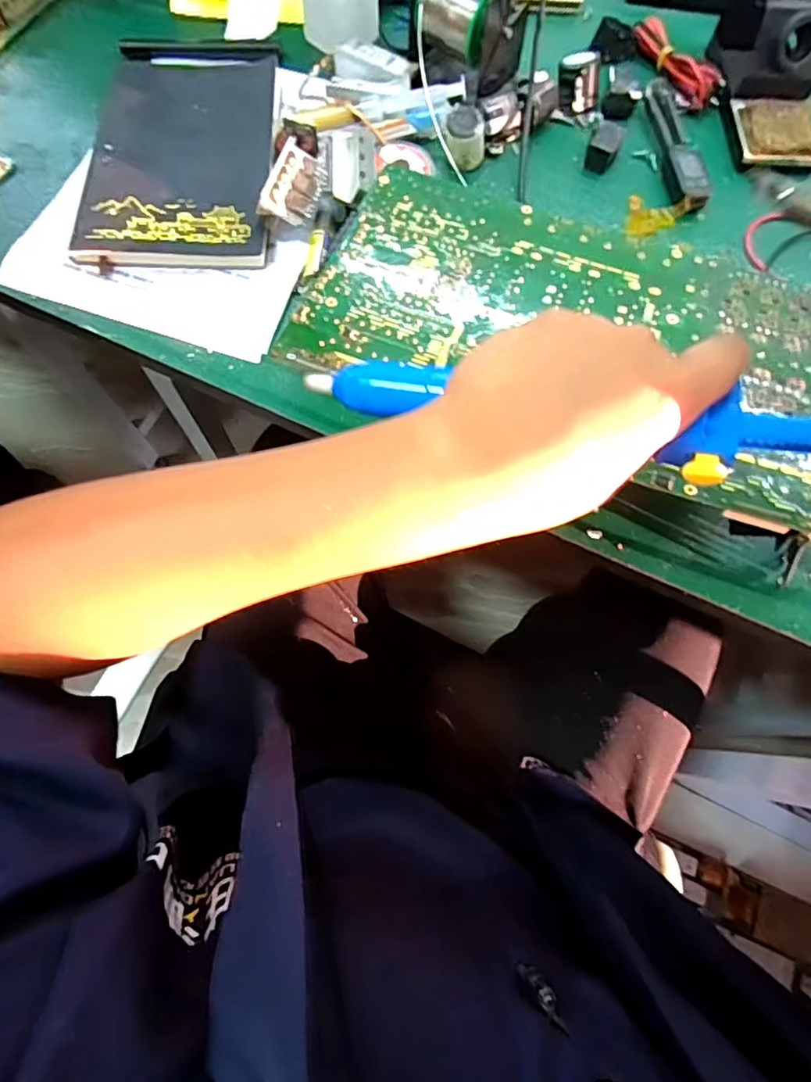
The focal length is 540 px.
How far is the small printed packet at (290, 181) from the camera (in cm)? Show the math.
Edges: (293, 138), (260, 214)
Actual span across the line of sight: about 6.3 cm
Span in pixels = sqrt((293 - 260)^2 + (214 - 138)^2) = 83 px
Depth = focal length * actual span / span in pixels = 540 * 6.3 / 83 = 41.0 cm
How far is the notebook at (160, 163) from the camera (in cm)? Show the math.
Edges: (172, 64), (172, 267)
Actual span across the line of sight: about 16.3 cm
Span in pixels = 267 - 64 = 203 px
Depth = focal length * actual span / span in pixels = 540 * 16.3 / 203 = 43.4 cm
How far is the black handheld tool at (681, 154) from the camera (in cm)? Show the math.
Edges: (656, 78), (696, 212)
Actual span across the line of sight: about 11.9 cm
Span in pixels = sqrt((696 - 656)^2 + (212 - 78)^2) = 140 px
Depth = focal length * actual span / span in pixels = 540 * 11.9 / 140 = 45.9 cm
